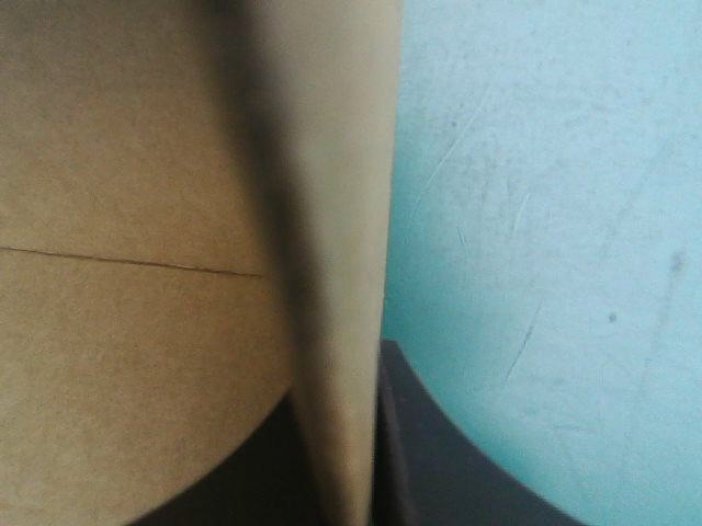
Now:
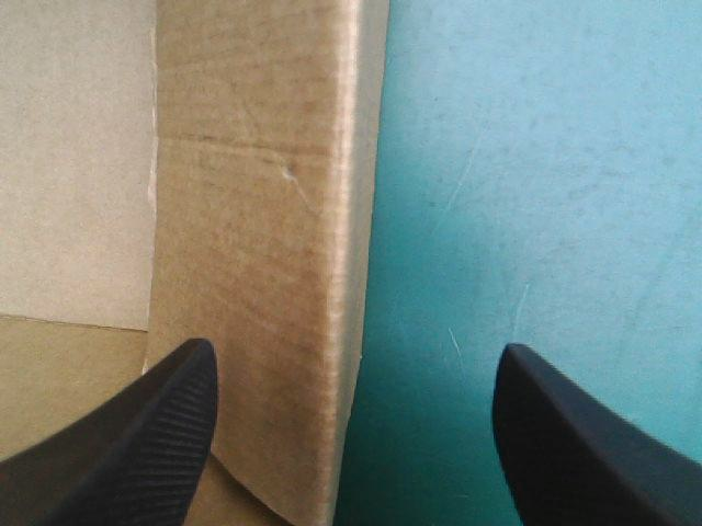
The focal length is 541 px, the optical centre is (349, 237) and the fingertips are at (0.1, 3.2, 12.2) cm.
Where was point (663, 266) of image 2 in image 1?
[640, 185]
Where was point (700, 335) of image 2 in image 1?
[670, 245]
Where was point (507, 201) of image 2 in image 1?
[515, 125]
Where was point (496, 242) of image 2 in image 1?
[503, 158]
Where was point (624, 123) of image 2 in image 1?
[612, 69]
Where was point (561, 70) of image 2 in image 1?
[563, 28]
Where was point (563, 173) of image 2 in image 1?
[560, 106]
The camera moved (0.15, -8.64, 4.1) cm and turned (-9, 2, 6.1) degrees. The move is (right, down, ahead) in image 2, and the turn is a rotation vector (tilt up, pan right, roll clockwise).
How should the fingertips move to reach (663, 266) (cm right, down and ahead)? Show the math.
In image 1: (640, 185)
Lens distortion: small
With the camera's turn undone = (640, 185) rotated by (9, -2, -6.1) degrees = (613, 69)
Disparity in y = 69 - 266 = -197 px
Pixels from centre = 69 - 237 = -168 px
Depth = (focal length * move down - pixels from centre * move ahead) / disparity = (541 * (-8.64) - (-168) * 4.1) / (-197) = (-4674.24 - (-688.8)) / (-197) = -3985.44 / (-197) = 20.2 cm
Right of the camera = (x - centre x) * depth / focal length = (663 - 349) * 20.2 / 541 = 11.7 cm
Down from the camera = (y - centre y) * depth / focal length = (266 - 237) * 20.2 / 541 = 1.1 cm
Offset = (right, down, depth) - fingertips = (11.7, 1.1, 20.2) - (0.1, 3.2, 12.2) = (11.6, -2.1, 8.0) cm
Between the fingers? no
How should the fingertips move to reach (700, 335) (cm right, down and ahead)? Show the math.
In image 1: (670, 245)
Lens distortion: small
With the camera's turn undone = (670, 245) rotated by (9, -2, -6.1) degrees = (644, 127)
Disparity in y = 127 - 335 = -208 px
Pixels from centre = 127 - 237 = -110 px
Depth = (focal length * move down - pixels from centre * move ahead) / disparity = (541 * (-8.64) - (-110) * 4.1) / (-208) = (-4674.24 - (-451)) / (-208) = -4223.24 / (-208) = 20.3 cm
Right of the camera ≈ 13.0 cm
Down from the camera ≈ 3.7 cm
Offset = (right, down, depth) - fingertips = (13.0, 3.7, 20.3) - (0.1, 3.2, 12.2) = (12.9, 0.5, 8.1) cm
Between the fingers? no
